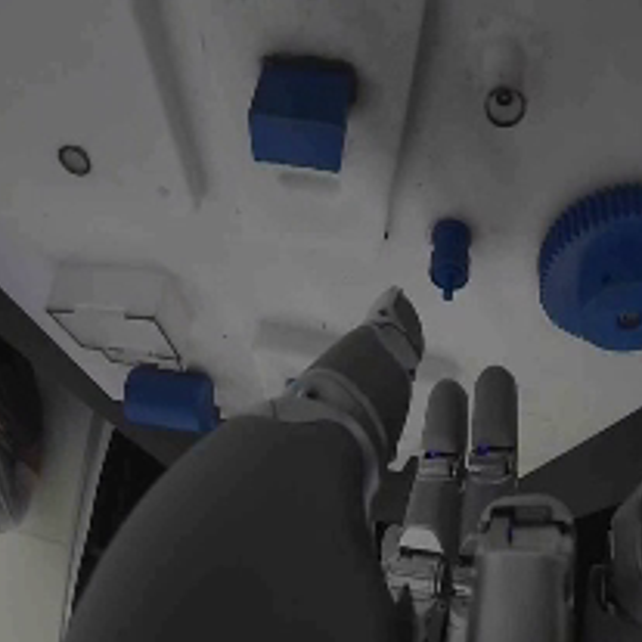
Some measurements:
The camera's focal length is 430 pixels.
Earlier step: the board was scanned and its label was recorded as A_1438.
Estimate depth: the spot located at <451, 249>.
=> 13.0 centimeters
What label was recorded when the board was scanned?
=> A_1438
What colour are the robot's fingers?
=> The robot's fingers are grey.
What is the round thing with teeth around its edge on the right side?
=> A gear
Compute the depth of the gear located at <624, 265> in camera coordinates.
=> 10.4 centimeters
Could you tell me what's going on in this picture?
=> A grey robotic hand reaches over a pale board holding several blue parts, including a toothed gear, a block-shaped piece and a couple of cylindrical pieces.
